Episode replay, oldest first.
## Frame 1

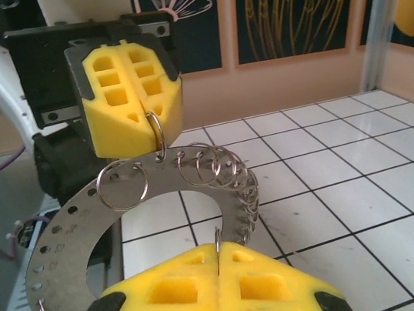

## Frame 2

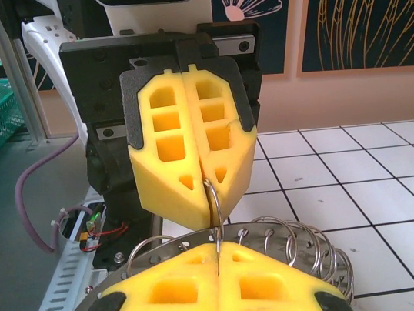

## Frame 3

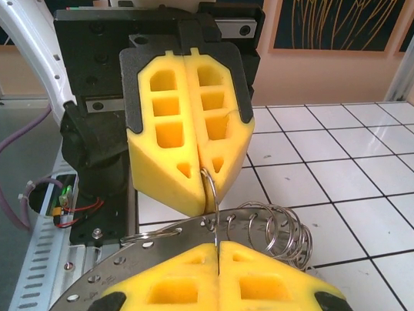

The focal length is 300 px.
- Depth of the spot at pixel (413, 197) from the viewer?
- 50.1 cm.
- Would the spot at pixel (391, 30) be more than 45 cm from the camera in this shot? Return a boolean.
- True
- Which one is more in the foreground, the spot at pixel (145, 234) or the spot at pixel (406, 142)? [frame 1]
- The spot at pixel (145, 234).
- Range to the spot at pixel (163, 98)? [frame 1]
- 15.0 cm.
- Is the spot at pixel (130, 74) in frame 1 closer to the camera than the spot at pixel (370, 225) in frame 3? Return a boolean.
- True
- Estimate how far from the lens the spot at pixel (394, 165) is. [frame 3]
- 56.8 cm.
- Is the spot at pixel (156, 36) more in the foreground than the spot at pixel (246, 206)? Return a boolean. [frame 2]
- True
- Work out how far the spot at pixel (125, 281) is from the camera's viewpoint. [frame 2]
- 7.0 cm.
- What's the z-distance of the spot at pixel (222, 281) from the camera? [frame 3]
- 6.8 cm.
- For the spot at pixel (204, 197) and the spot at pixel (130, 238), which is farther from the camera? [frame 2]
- The spot at pixel (130, 238).
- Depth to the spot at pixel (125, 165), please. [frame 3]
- 43.3 cm.
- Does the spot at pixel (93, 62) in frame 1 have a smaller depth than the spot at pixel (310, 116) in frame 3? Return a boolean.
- True
